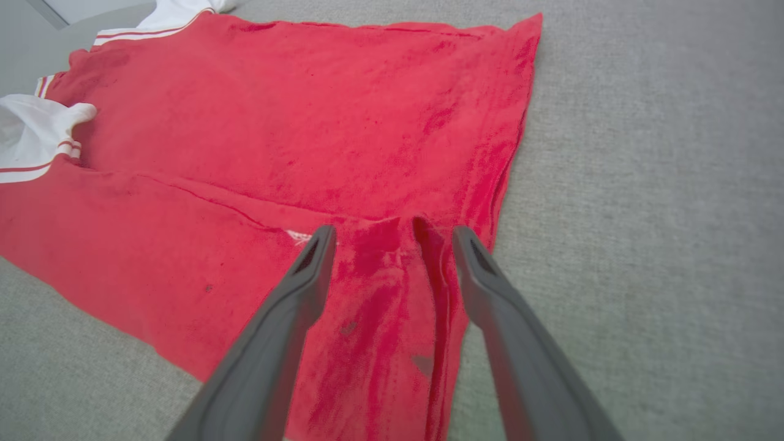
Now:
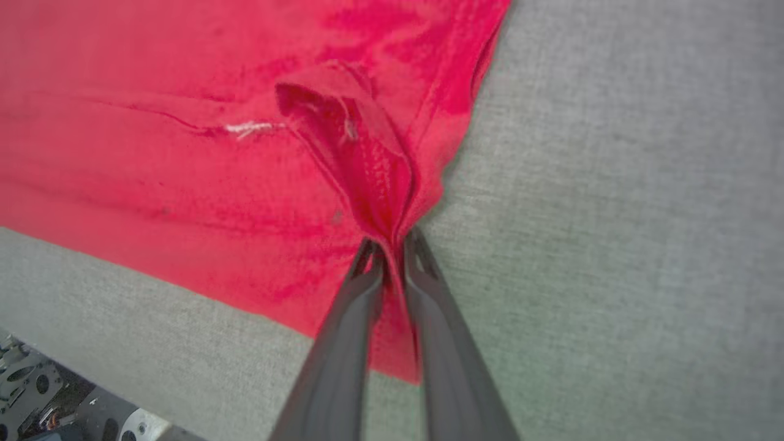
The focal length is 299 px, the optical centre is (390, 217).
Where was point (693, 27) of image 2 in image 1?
[701, 285]
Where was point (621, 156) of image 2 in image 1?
[650, 427]
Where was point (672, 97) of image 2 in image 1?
[692, 361]
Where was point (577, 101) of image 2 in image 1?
[599, 364]
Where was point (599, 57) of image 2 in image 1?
[614, 317]
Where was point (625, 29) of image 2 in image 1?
[636, 289]
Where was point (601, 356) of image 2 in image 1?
out of view
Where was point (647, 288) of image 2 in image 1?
out of view
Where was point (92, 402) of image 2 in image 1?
out of view
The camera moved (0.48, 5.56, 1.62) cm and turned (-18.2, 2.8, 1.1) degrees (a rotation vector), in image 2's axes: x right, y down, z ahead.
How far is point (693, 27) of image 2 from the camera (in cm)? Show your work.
In image 1: (701, 285)
Lens distortion: too large to triangulate
Estimated depth ≈ 9.9 cm
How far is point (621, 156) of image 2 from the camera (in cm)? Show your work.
In image 1: (650, 427)
Lens distortion: too large to triangulate
Estimated depth ≈ 9.9 cm
